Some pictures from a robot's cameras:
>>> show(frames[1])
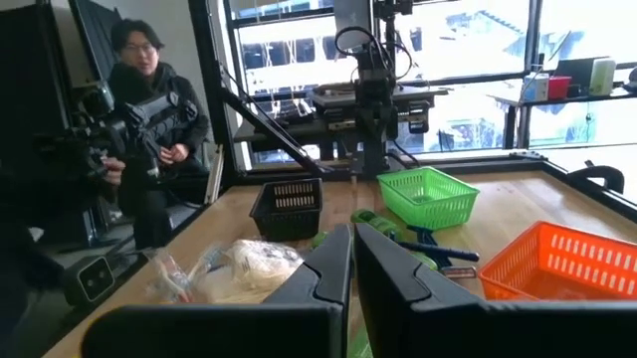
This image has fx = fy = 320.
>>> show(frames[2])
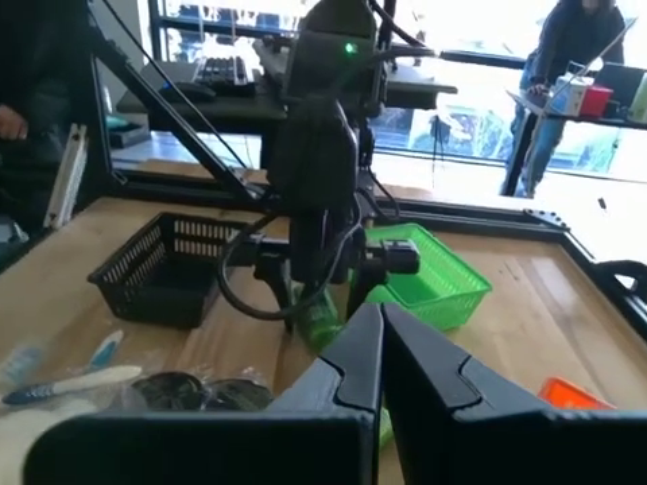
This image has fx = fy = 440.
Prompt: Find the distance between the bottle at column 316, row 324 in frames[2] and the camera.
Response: 0.419 metres.

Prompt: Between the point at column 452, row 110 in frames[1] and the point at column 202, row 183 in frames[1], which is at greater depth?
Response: The point at column 452, row 110 in frames[1].

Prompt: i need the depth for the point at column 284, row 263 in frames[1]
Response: 0.349 metres.

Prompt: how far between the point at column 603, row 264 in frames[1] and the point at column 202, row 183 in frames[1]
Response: 0.773 metres.

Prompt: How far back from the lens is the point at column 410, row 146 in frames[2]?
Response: 3.525 metres.

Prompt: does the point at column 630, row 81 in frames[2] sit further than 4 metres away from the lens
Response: Nope.

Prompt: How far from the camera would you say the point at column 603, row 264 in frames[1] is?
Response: 0.336 metres.

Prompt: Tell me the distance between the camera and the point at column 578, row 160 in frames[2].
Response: 3.421 metres.

